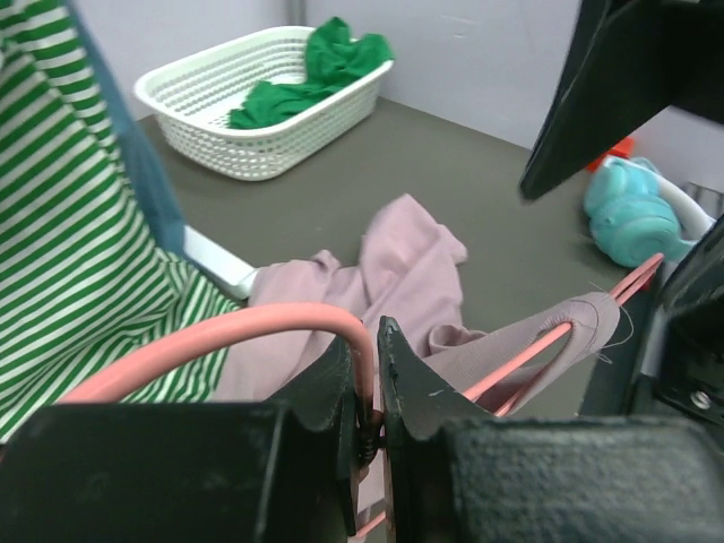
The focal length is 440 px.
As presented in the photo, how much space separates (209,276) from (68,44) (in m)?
0.249

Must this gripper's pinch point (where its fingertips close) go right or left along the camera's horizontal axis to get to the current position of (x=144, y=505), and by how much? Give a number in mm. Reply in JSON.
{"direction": "left", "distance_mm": 16}

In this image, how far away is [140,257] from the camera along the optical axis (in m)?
0.306

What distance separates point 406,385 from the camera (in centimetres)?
8.8

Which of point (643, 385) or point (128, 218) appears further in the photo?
point (643, 385)

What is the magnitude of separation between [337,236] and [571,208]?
0.316 metres

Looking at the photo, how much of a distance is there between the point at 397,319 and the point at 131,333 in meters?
0.217

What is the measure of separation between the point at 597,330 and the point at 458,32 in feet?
2.084

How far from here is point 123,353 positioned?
0.346m

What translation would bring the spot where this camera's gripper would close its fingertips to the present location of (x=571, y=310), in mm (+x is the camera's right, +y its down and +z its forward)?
(93, -1, 54)

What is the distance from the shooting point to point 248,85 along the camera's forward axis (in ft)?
2.409

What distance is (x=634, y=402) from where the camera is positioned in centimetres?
38.5

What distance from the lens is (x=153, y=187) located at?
37.1 centimetres

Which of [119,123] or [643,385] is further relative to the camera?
[643,385]

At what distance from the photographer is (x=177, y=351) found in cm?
6.6

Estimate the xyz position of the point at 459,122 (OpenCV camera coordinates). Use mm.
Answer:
(163, -265, 782)

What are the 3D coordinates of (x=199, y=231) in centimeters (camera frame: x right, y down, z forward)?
(-19.3, -4.7, 50.7)

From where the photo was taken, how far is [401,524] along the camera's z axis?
71mm

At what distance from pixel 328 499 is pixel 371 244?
398mm

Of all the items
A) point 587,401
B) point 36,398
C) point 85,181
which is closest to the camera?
point 85,181

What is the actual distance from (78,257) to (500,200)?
1.570ft

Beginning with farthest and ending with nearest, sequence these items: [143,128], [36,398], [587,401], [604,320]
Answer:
[143,128] → [587,401] → [36,398] → [604,320]

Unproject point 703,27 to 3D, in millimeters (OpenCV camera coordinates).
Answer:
(128, -93, 167)

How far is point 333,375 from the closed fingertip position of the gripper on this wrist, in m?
0.056

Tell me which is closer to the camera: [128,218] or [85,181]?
[85,181]

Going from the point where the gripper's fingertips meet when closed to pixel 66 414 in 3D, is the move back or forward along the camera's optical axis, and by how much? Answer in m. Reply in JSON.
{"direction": "back", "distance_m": 0.115}

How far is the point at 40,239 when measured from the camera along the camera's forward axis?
0.281 metres
